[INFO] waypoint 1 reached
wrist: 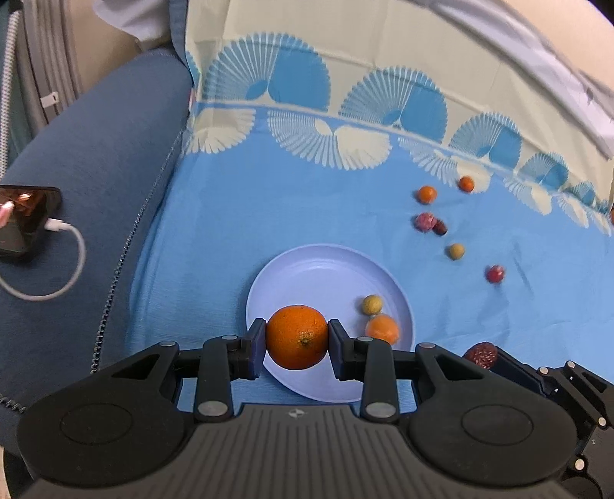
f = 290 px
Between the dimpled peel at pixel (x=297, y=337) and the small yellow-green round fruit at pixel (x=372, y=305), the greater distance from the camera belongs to the small yellow-green round fruit.
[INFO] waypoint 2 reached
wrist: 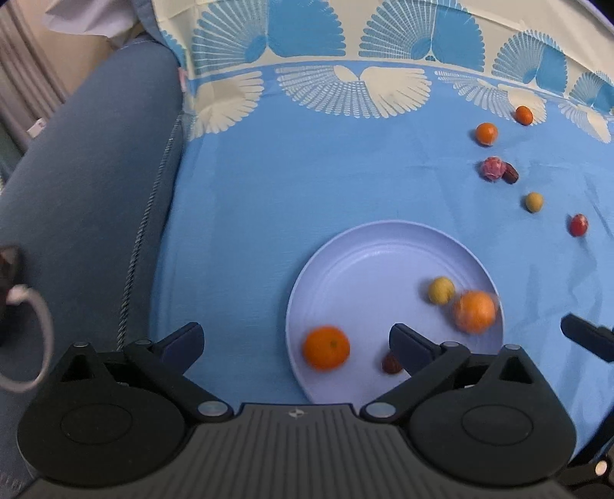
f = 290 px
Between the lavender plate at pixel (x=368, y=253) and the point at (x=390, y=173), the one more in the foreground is the lavender plate at pixel (x=368, y=253).
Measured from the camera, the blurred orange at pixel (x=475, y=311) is 206 millimetres away.
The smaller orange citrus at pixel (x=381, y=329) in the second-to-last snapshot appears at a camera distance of 301 millimetres.
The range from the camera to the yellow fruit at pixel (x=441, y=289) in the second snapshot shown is 229 millimetres.
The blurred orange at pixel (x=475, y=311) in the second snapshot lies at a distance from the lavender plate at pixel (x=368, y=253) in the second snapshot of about 115 millimetres.
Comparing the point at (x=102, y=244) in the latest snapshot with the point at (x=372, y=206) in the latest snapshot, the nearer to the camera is the point at (x=102, y=244) in the latest snapshot.
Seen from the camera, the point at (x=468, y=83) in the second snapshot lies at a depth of 402 millimetres.
